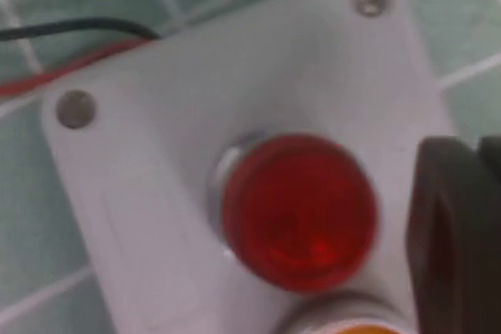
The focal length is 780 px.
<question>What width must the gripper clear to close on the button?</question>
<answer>2.9 cm</answer>
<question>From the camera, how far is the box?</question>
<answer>14.2 cm</answer>
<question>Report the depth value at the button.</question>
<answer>12.7 cm</answer>
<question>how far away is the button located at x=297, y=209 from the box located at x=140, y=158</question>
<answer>3.0 cm</answer>
